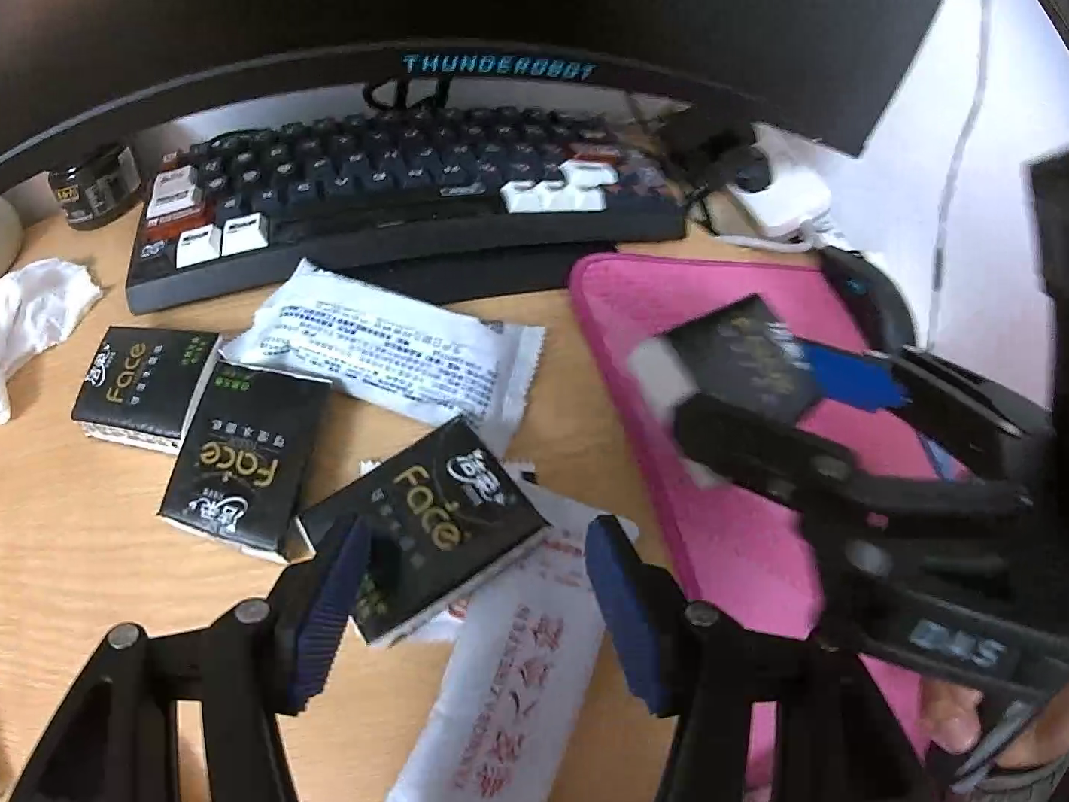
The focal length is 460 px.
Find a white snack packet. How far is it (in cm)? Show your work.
Position in the image: (414, 359)
Edges: (365, 400), (401, 296)
Apparent span = √((401 - 365)² + (400 - 296)²) = 110 px
Real span ≈ 3.9 cm
Distance from the camera = focal length × real span / apparent span = 460 × 3.9 / 110 = 16.3 cm
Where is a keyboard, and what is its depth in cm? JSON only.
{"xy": [439, 206], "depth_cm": 20.0}
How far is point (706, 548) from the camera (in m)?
0.15
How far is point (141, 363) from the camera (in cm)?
14.3
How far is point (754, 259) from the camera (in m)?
0.26
